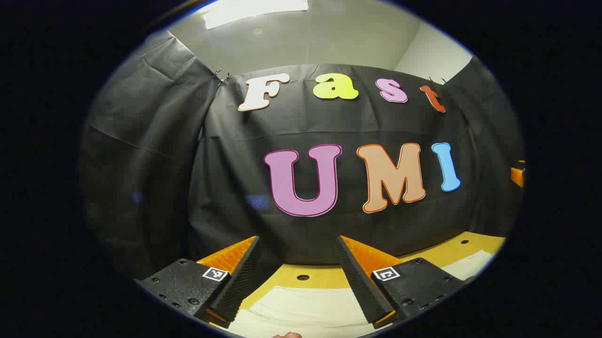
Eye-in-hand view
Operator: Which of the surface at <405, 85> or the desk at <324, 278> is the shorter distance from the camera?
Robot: desk at <324, 278>
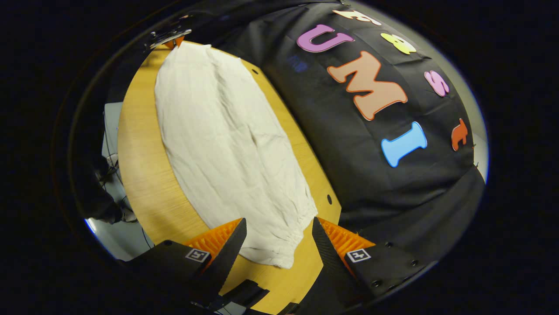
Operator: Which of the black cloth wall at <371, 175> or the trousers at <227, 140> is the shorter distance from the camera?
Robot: trousers
